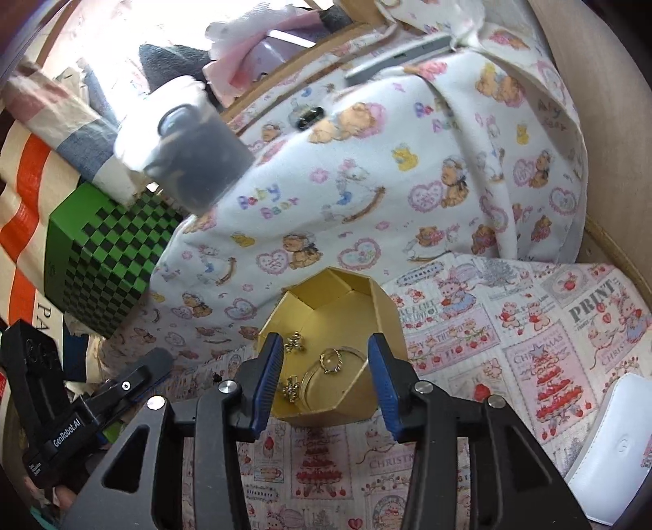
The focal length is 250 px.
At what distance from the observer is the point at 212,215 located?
0.17 m

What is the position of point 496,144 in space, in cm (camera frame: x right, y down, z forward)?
(12.3, -9.5, 13.2)

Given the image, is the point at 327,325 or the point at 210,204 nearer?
the point at 210,204

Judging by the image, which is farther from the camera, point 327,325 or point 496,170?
point 327,325

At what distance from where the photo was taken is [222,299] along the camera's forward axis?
0.24m

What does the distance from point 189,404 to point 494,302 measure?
19.8 centimetres

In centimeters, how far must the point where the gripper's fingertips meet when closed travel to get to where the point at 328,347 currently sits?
8.8

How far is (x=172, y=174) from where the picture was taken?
160 millimetres

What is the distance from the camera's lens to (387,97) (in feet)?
0.40

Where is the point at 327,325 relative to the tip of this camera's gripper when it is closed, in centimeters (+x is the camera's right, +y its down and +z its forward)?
(0.0, 1.1, 10.1)

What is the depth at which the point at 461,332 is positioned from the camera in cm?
15.7

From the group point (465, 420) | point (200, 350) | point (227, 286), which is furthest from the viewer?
point (200, 350)

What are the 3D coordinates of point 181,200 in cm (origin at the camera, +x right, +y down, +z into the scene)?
(-12.5, -6.4, 18.3)

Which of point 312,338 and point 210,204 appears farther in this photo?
point 312,338

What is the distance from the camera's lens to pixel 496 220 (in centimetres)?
16.0

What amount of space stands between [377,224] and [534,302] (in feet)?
0.46

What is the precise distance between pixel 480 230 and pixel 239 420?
0.23 metres

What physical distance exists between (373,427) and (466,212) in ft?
0.59

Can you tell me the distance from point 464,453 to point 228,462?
0.13m

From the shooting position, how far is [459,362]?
14.4cm

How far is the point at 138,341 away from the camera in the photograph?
0.29 metres

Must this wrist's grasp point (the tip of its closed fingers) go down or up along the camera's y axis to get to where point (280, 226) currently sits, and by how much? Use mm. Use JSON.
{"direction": "up", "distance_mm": 72}

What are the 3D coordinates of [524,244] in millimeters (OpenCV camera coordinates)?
(211, -32, 204)

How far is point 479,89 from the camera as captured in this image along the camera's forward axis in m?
0.10

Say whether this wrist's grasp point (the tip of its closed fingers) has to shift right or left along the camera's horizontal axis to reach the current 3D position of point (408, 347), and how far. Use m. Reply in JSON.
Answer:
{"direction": "right", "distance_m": 0.059}

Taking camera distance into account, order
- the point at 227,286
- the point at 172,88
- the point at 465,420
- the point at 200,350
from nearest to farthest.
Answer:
the point at 465,420
the point at 172,88
the point at 227,286
the point at 200,350

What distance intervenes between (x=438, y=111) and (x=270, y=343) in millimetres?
170
